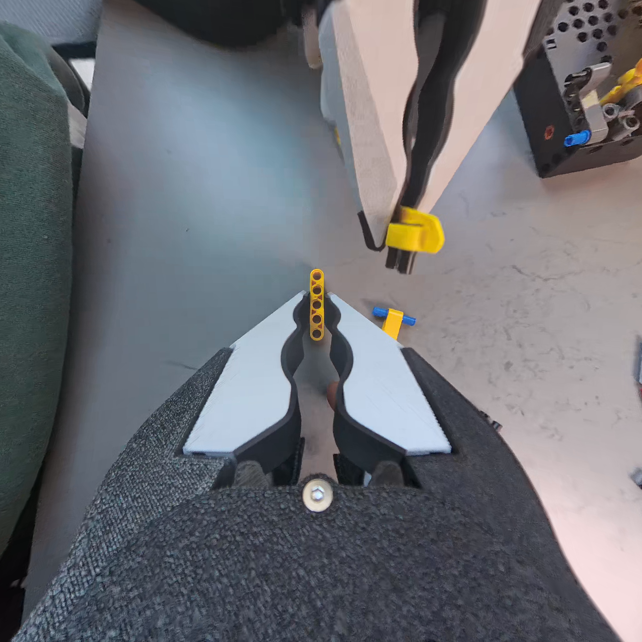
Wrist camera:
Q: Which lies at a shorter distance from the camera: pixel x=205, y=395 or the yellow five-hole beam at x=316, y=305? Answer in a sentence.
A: Between pixel x=205, y=395 and the yellow five-hole beam at x=316, y=305, the one that comes first in depth is pixel x=205, y=395.
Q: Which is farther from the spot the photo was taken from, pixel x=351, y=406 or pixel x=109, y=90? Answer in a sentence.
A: Between pixel x=109, y=90 and pixel x=351, y=406, the one that lies farther from the camera is pixel x=109, y=90.
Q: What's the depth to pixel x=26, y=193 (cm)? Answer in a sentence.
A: In camera coordinates, pixel x=26, y=193 has a depth of 12.7 cm.
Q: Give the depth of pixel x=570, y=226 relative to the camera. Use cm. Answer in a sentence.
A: The image puts pixel x=570, y=226 at a depth of 15.7 cm.
